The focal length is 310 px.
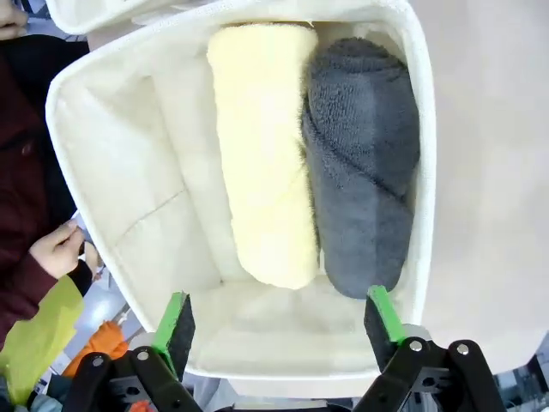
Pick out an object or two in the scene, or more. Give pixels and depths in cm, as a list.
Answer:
- dark grey towel (364,172): 19.1 cm
- pale yellow towel (257,146): 21.3 cm

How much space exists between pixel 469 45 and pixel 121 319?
1.888 meters

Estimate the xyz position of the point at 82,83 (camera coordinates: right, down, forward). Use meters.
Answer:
(-0.127, -0.084, 0.167)

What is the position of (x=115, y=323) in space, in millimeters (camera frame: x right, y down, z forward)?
(-894, 632, 1521)

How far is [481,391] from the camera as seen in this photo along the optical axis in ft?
0.215

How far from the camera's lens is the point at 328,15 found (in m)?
0.143

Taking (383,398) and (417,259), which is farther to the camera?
(417,259)

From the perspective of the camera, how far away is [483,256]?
0.309 m

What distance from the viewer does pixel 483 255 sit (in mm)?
309

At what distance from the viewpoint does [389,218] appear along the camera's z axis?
20.2cm

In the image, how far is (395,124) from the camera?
169 millimetres

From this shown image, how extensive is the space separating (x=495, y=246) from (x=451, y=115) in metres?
0.171

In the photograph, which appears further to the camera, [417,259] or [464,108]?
[464,108]

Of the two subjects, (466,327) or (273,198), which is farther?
(466,327)

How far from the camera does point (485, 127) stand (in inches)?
9.57

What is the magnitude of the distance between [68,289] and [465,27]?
1.852 meters

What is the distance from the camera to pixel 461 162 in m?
0.265

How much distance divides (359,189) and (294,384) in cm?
43.3
